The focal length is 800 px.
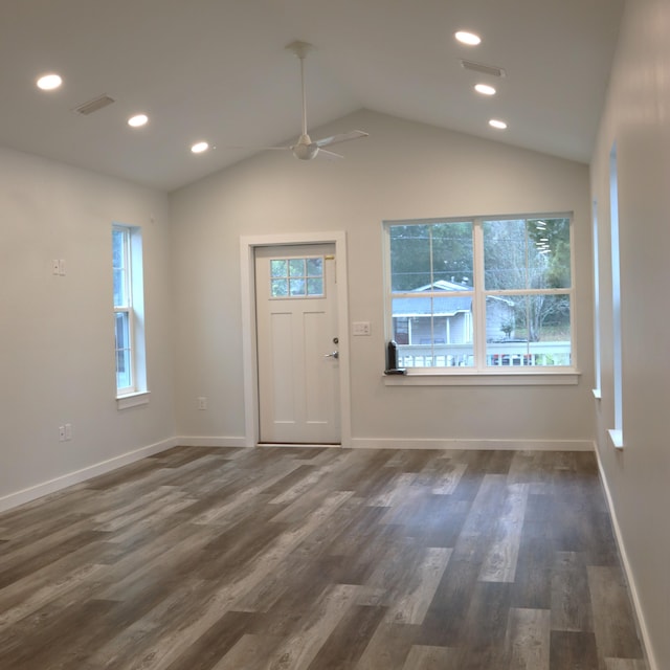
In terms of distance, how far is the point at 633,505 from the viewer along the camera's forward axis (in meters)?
3.40

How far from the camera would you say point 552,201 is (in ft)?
23.3

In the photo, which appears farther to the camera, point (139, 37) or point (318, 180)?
point (318, 180)

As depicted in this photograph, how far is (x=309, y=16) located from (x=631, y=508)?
11.6 feet

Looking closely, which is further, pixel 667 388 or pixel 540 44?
pixel 540 44

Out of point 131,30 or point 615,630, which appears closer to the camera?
point 615,630

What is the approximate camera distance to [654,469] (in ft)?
8.57

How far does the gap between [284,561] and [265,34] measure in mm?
3418

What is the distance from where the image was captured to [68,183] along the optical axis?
6.31m

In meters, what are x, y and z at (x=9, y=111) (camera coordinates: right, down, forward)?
(-2.09, -1.44, 5.11)

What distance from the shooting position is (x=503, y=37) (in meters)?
4.18

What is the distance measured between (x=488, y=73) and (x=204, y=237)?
3.75 meters

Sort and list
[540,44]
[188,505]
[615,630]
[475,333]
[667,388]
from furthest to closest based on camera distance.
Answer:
[475,333] > [188,505] > [540,44] > [615,630] > [667,388]

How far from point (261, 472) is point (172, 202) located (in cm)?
300

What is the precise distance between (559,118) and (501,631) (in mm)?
3697

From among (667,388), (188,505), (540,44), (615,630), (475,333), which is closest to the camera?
(667,388)

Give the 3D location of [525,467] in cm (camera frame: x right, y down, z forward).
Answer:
(154, 107, 644)

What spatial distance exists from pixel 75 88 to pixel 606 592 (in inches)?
168

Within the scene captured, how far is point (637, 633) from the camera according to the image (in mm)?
3146

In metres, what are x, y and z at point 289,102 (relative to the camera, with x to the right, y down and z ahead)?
(-0.38, -1.97, 6.72)

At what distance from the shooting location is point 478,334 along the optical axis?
291 inches

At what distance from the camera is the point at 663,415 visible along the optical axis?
2.38m

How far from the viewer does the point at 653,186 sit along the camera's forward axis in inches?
97.4
